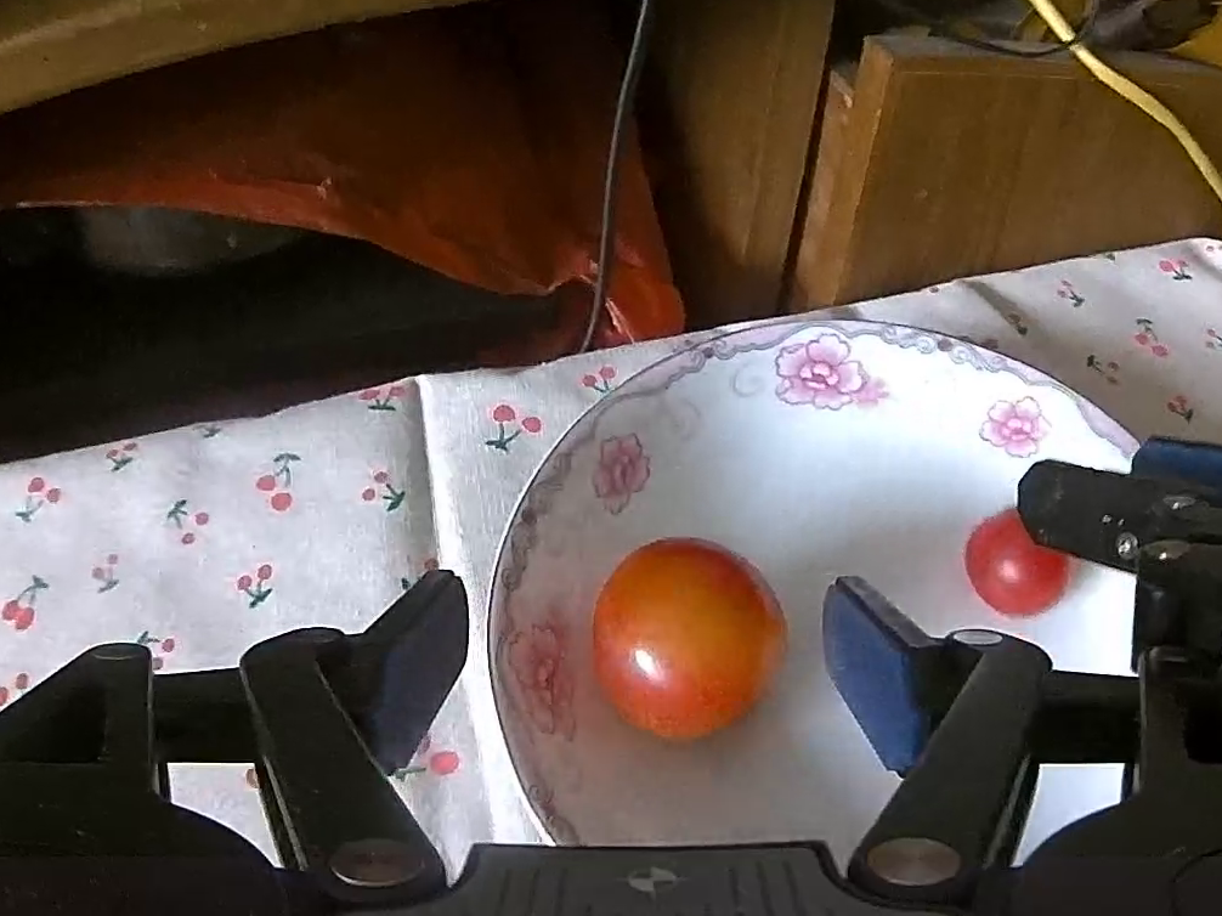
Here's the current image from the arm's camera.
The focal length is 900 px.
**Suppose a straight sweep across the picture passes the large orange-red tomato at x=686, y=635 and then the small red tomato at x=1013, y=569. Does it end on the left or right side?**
Right

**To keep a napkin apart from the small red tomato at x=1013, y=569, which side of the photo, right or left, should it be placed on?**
Left

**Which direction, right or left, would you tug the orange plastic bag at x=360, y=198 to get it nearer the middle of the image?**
Right

